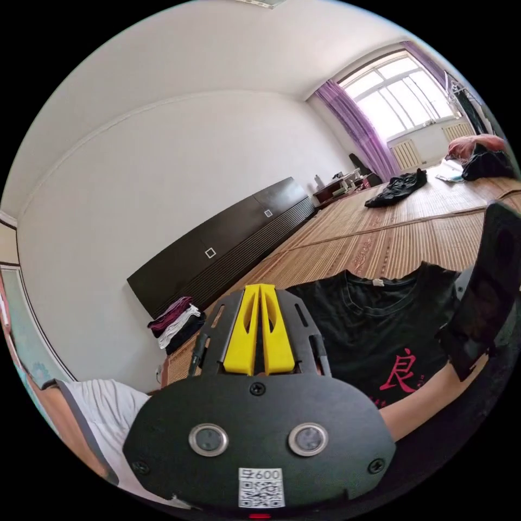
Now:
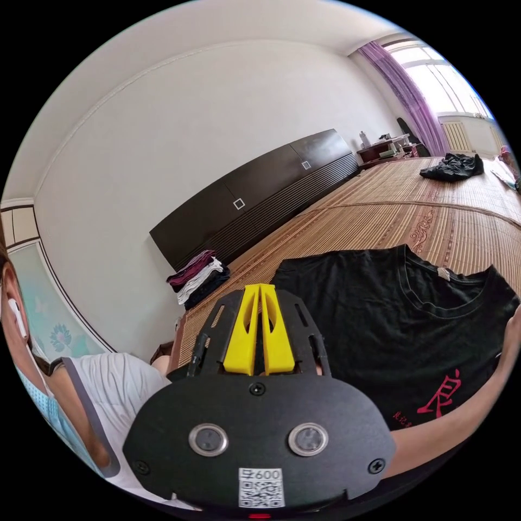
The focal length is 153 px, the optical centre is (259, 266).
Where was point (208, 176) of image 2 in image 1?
[182, 228]
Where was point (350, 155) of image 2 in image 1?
[307, 199]
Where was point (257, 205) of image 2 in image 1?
[227, 253]
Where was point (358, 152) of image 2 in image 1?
[314, 195]
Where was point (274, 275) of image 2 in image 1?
hidden
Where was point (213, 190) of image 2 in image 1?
[186, 241]
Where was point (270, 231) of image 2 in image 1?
[240, 276]
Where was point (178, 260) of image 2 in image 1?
[155, 308]
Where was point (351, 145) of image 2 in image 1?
[307, 189]
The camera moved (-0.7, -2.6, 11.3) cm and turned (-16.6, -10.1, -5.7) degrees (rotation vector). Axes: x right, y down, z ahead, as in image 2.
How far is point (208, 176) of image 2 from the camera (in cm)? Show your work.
Same point in image 1: (182, 228)
Lens distortion: too large to triangulate
Depth: about 126.9 cm
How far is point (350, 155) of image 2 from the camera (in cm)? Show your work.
Same point in image 1: (307, 199)
Lens distortion: too large to triangulate
Depth: about 146.6 cm
